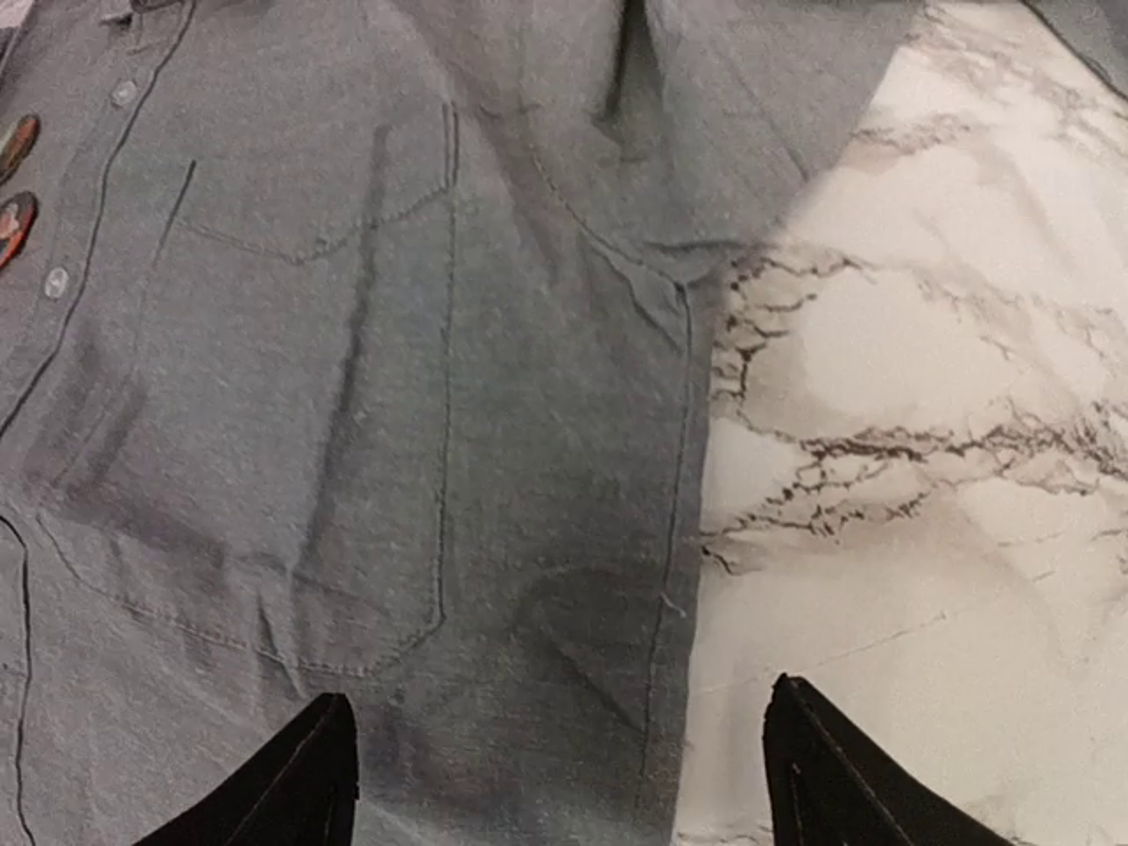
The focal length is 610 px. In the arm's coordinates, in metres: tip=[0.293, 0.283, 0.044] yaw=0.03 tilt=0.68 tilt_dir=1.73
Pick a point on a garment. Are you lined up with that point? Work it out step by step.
Garment: pixel (358, 289)
Going straight down, the gripper lands at: (571, 683)
Gap right in the image ≈ -0.054 m
Gap up in the image ≈ 0.098 m
Image right, in the arm's axes = (cos(yaw), sin(yaw)) = (cos(0.03), sin(0.03)) = (1.000, 0.030)
Image up, in the arm's axes = (-sin(yaw), cos(yaw)) = (-0.030, 1.000)
Move = gap right * image right + gap up * image up = -0.054 * (1.000, 0.030) + 0.098 * (-0.030, 1.000) = (-0.057, 0.096) m
New position = tip + move = (0.293, 0.283) + (-0.057, 0.096) = (0.236, 0.379) m
Length of the move = sqrt((-0.057)^2 + 0.096^2) = 0.112 m
Lined up (within 0.02 m)? 0.112 >= 0.02, so no
